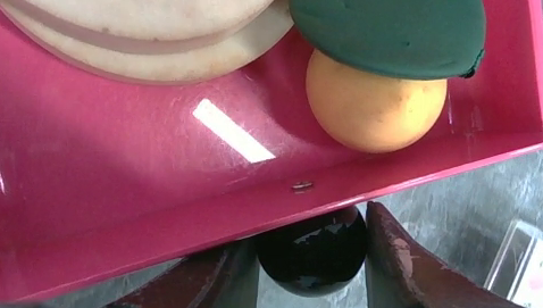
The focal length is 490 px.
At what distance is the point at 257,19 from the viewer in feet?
0.420

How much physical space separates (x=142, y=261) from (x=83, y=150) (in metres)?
0.047

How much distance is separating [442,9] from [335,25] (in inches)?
1.13

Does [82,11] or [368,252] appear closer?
[82,11]

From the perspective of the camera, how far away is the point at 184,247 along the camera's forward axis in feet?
0.364

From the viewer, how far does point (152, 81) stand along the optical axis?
0.125m

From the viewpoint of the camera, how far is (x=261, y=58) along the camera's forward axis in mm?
153

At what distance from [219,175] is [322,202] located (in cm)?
4.4

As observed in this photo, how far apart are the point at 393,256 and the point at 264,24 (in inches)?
2.71

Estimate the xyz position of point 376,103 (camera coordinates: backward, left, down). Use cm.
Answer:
(-12.4, -2.7, -1.3)

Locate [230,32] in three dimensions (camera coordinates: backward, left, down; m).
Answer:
(-0.121, 0.010, -0.030)

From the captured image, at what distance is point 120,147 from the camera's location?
0.476 feet

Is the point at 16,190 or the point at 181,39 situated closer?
the point at 181,39

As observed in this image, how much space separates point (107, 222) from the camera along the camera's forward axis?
0.145 m

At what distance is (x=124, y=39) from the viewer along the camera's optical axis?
0.362 ft

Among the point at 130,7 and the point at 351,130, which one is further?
the point at 351,130

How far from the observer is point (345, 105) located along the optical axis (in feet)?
0.414

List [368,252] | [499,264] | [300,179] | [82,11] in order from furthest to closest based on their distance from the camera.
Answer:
1. [499,264]
2. [300,179]
3. [368,252]
4. [82,11]

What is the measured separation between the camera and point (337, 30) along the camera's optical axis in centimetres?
11.5

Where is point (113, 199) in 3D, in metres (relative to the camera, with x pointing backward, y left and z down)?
(-0.145, 0.045, 0.013)

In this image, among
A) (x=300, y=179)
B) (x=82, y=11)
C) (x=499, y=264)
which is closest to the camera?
(x=82, y=11)

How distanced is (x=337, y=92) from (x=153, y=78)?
0.046m

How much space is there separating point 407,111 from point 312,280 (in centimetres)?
4.9
